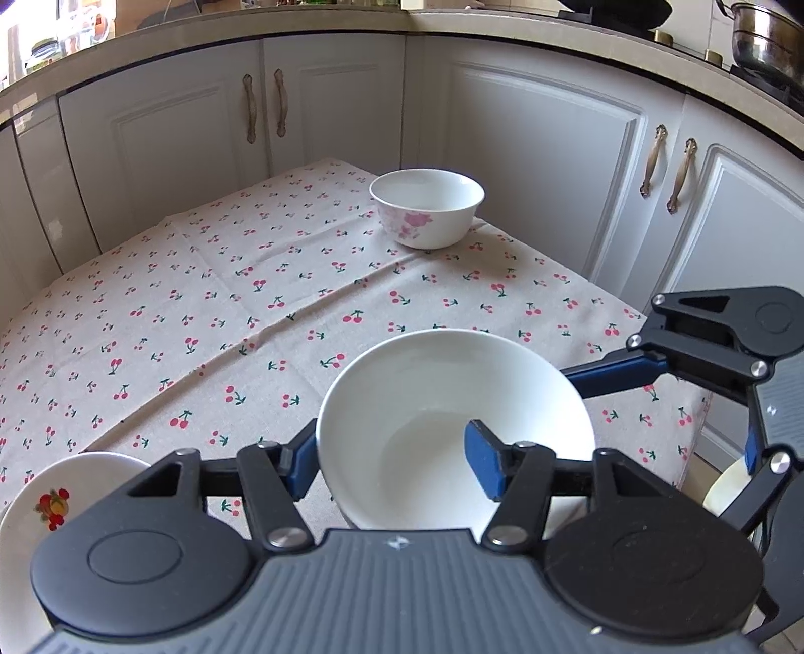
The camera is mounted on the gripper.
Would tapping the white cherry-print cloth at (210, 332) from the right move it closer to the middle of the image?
no

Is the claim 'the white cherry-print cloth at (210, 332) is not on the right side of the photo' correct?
yes

